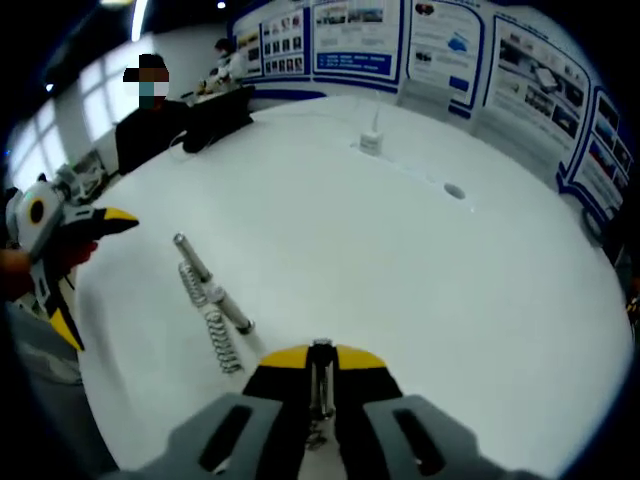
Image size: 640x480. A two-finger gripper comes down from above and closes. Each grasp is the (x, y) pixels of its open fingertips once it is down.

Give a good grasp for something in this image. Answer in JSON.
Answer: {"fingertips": [[176, 269], [194, 245]]}

